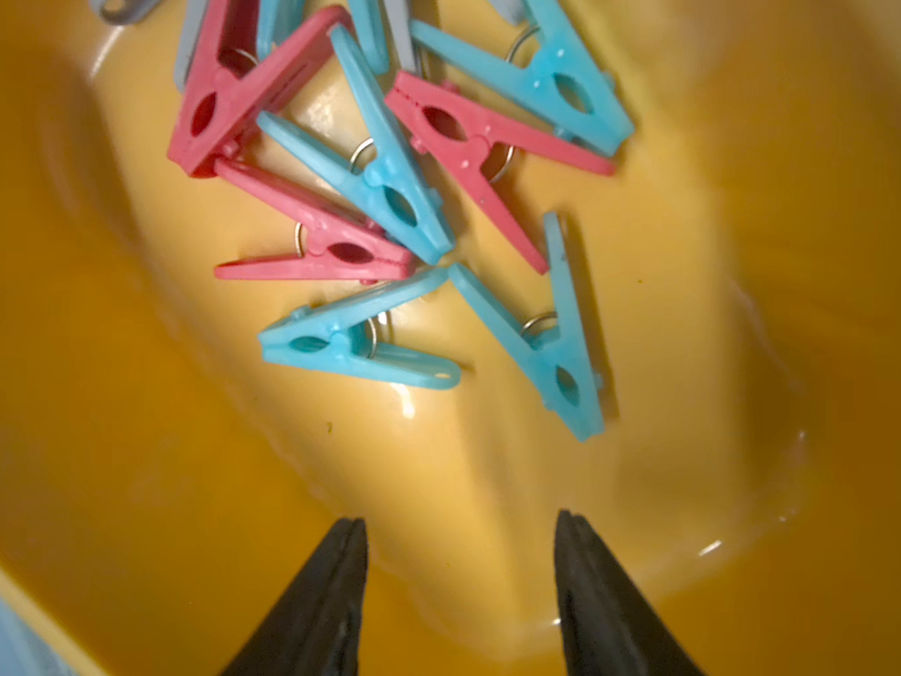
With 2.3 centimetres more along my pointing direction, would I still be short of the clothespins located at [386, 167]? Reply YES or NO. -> YES.
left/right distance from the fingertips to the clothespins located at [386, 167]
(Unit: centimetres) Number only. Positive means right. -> -1.9
